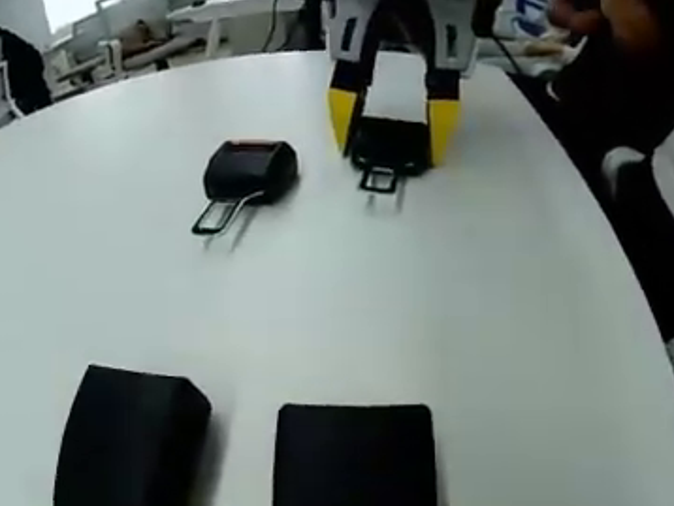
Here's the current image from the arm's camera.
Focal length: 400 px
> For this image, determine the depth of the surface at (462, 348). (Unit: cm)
16.7 centimeters
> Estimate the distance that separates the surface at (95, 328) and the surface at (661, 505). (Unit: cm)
29.1 centimeters
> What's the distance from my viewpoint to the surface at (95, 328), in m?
0.183 meters
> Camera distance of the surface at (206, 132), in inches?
13.4 inches
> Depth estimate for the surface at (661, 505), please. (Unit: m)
0.103 meters
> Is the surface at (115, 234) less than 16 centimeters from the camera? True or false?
False
